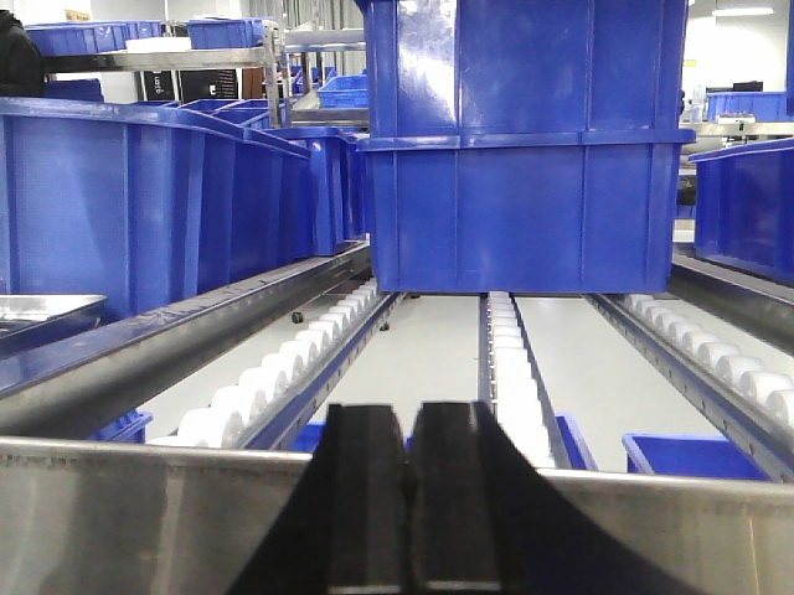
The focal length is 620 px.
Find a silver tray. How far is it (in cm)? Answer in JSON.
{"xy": [37, 310], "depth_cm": 45.7}
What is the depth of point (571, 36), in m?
0.649
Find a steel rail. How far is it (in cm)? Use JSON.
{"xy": [150, 520], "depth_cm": 18.1}
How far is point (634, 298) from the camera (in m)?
0.691
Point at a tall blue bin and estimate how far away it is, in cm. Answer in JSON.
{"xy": [521, 161], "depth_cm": 62.1}
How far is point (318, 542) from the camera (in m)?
0.079
